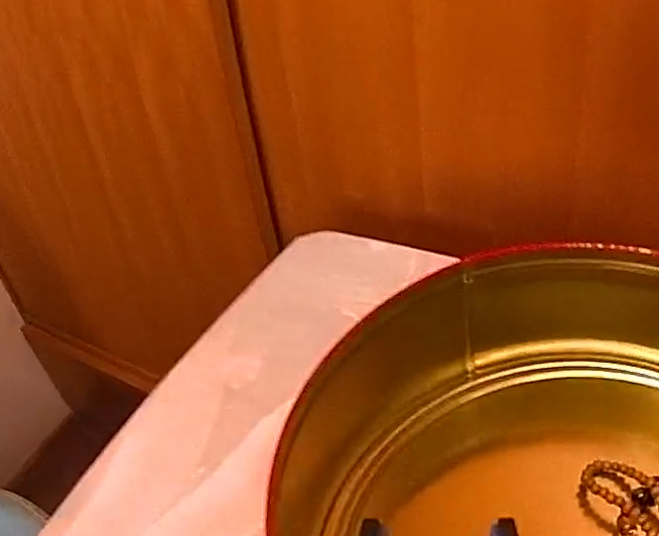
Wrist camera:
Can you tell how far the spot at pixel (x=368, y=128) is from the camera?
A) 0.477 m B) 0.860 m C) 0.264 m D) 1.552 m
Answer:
A
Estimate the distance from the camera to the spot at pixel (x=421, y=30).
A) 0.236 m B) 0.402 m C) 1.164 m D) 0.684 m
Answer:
B
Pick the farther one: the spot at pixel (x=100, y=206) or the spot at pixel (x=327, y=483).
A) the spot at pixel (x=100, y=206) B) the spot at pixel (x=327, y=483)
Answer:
A
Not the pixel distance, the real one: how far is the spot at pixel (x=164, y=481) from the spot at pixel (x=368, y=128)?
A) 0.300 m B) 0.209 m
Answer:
A
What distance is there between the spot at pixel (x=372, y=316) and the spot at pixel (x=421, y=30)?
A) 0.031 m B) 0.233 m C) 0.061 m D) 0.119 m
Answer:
B
